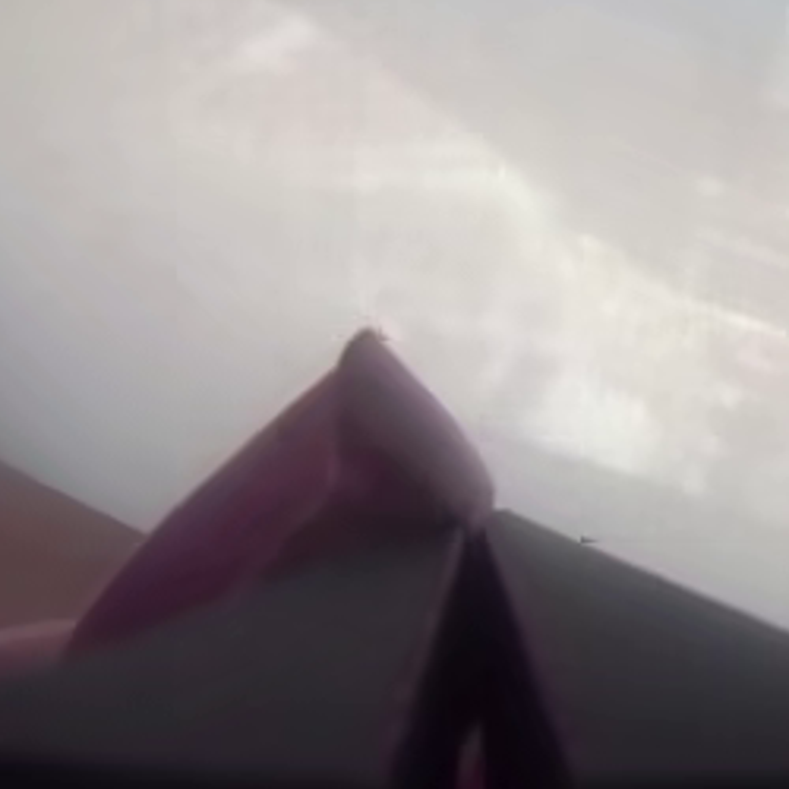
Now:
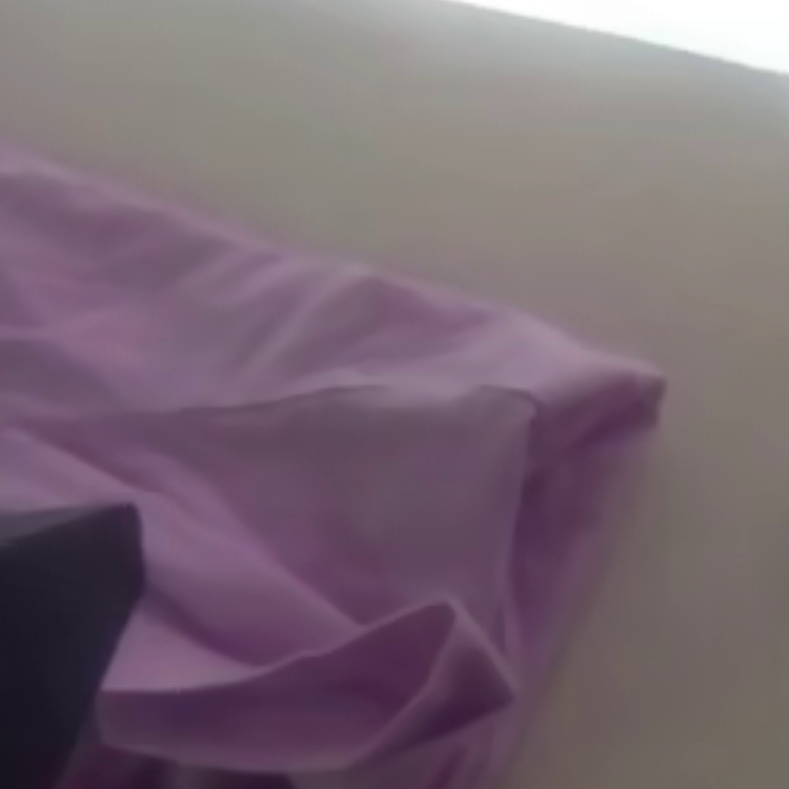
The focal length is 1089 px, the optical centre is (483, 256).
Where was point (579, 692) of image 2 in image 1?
out of view
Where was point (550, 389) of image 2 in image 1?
out of view
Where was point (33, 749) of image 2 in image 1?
on the gripper
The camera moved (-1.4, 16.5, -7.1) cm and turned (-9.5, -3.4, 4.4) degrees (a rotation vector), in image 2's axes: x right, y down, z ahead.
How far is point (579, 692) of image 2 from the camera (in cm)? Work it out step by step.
Same point in image 1: out of view, so can't triangulate
Depth by eye ≈ 24.2 cm
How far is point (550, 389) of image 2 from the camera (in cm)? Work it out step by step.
Same point in image 1: out of view, so can't triangulate
Depth by eye ≈ 25.5 cm
